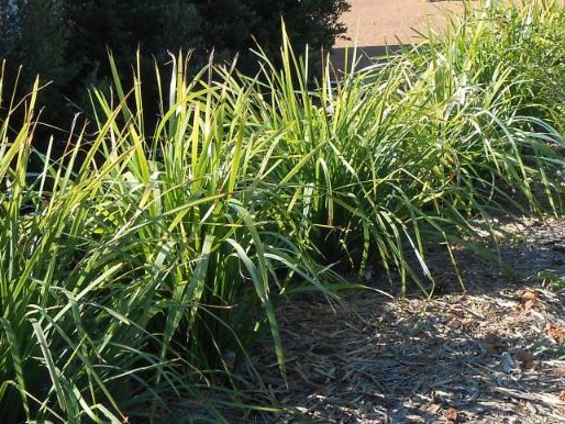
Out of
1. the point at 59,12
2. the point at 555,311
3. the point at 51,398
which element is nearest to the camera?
the point at 51,398

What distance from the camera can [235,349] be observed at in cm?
386

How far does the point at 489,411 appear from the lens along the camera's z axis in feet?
11.7

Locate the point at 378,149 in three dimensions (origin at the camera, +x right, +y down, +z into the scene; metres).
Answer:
(0.41, -0.26, 4.89)

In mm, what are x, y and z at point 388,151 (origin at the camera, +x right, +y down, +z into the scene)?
(455, -263, 4946)

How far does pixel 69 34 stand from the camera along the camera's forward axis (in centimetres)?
679

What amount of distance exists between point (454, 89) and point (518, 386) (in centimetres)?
277

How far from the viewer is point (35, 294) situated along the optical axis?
315 centimetres

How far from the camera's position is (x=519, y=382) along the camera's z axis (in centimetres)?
377

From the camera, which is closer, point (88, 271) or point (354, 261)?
point (88, 271)

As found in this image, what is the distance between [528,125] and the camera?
6.50 meters

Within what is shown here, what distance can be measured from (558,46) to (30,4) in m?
3.08

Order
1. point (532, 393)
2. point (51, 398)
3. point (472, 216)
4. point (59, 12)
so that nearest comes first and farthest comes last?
point (51, 398), point (532, 393), point (472, 216), point (59, 12)

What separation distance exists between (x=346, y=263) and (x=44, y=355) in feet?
7.33

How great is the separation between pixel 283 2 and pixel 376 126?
453cm

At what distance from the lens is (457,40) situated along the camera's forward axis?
22.5 feet

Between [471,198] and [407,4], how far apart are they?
13.5 meters

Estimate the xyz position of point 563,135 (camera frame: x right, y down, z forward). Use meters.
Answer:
(1.52, -0.42, 6.26)

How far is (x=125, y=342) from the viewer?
3.37m

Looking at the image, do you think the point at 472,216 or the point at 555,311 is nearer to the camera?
the point at 555,311

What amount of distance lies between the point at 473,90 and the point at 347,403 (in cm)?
283

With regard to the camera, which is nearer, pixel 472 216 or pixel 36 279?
pixel 36 279

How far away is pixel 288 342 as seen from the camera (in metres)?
4.09
